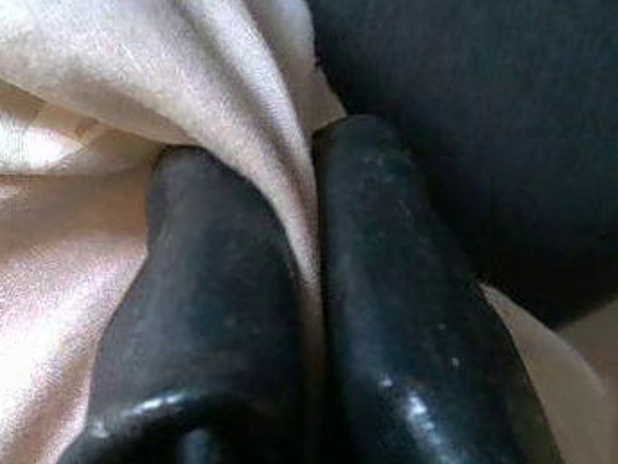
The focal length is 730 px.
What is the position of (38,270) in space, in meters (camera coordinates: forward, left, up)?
(0.088, 0.034, -0.005)

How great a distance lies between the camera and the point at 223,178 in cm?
6.5

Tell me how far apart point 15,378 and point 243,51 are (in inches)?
1.83

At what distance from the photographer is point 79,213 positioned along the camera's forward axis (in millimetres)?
88

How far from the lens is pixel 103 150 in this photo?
81 mm

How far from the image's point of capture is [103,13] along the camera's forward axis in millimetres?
70

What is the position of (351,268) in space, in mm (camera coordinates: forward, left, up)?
(62, -3, -3)

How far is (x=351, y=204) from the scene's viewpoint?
0.228 ft

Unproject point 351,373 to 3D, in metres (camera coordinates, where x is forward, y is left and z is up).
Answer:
(0.058, -0.003, -0.011)

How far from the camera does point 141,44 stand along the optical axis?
6.9 centimetres

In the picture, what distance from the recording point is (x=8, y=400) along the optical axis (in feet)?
0.265

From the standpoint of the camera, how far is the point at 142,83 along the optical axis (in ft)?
0.225

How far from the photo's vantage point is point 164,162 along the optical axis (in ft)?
0.241
